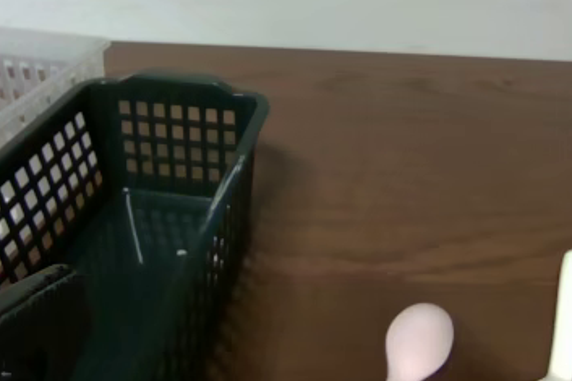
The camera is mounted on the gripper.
[request] Robot, is the black basket seen at (141, 206) under 15 cm from your finger tips? True or false?
[reply] false
[request] To get the tool pointing straight at the spoon seen at (417, 339), which way do I go and by how much? No need to be exact.
[reply] right by 5 cm; down by 15 cm
[request] What is the remaining forward travel for the fingers to reach the spoon seen at (417, 339)? No need to be exact.
[reply] 14 cm
